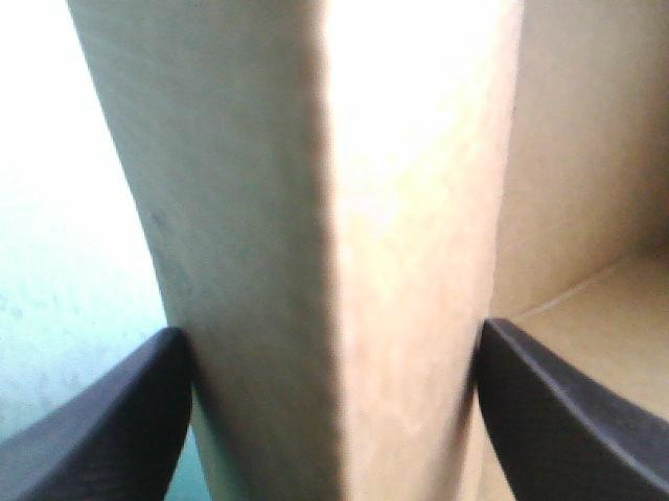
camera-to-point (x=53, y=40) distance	37.9 cm
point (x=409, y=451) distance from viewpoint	9.5 cm
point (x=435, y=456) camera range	10.8 cm
